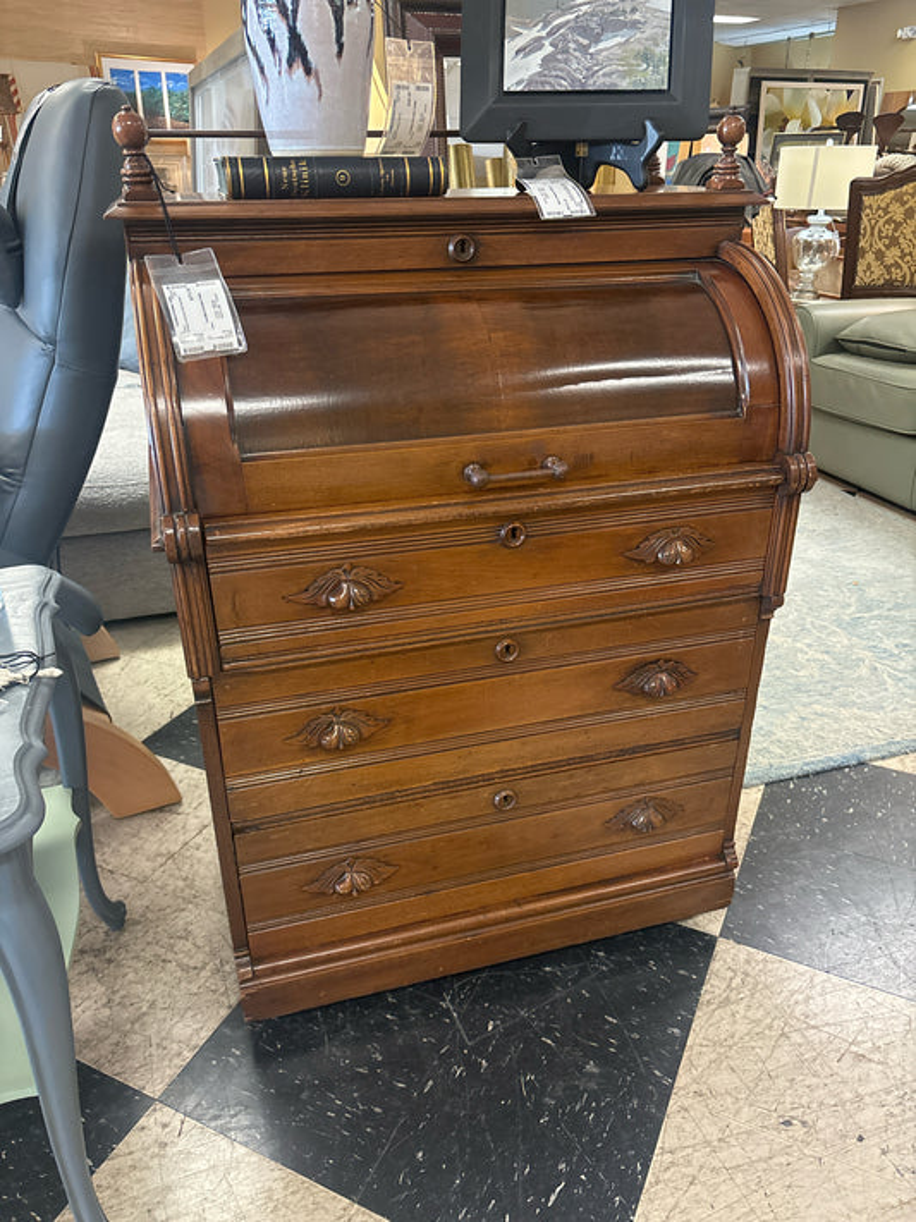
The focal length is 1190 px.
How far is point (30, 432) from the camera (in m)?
1.985
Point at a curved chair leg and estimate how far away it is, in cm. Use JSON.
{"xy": [78, 779], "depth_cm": 193.6}
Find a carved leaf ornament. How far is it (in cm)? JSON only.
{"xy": [346, 588], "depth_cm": 163.4}
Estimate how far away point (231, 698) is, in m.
1.669
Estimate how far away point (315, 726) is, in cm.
172.8
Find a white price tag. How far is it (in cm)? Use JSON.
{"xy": [409, 97], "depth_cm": 168.9}
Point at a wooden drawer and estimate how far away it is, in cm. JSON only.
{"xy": [471, 574], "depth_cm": 169.8}
